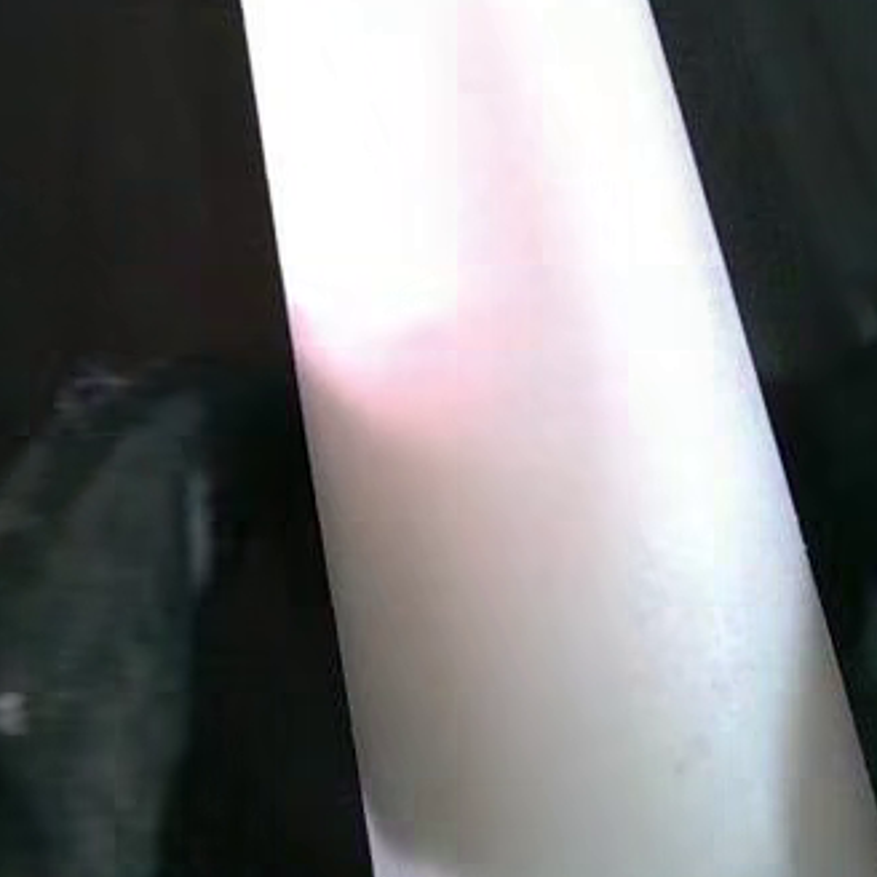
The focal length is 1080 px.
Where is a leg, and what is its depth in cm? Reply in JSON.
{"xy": [512, 338], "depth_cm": 7.9}
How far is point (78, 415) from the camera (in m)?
0.07
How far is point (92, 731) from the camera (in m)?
0.06
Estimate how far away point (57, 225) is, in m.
0.11
